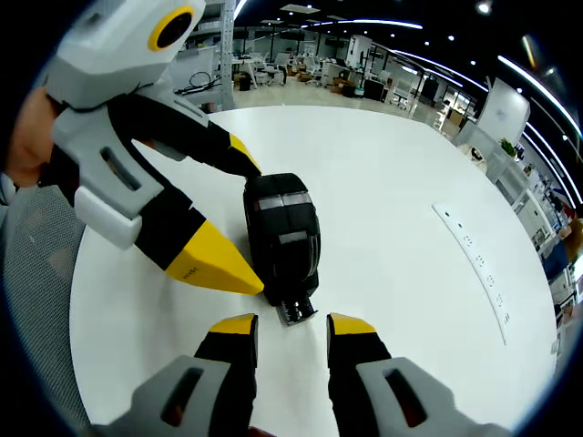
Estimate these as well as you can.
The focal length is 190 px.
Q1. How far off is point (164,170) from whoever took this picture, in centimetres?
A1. 25.4

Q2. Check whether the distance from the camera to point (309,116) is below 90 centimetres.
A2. Yep.

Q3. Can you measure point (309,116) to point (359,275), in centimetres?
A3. 41.0

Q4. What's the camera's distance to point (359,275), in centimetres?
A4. 17.9

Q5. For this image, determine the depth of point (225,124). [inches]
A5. 14.6

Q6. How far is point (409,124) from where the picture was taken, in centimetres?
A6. 57.8

